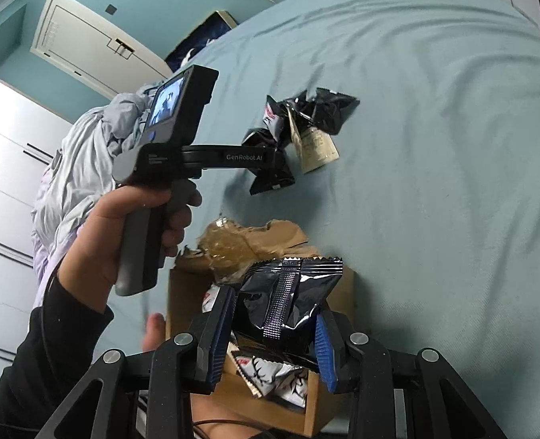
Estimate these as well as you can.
The surface at <396, 319> is how far from the camera?
Answer: Approximately 6.8 inches.
From the camera, how far is the open cardboard box at <322, 411>?
Answer: Approximately 5.2 inches.
Estimate the camera's range to the surface at <285, 412>.
Answer: Approximately 6.2 inches.
What is the distance between the open cardboard box at <322, 411> and the surface at <316, 320>, measured point to point?
Answer: Approximately 4.0 inches.
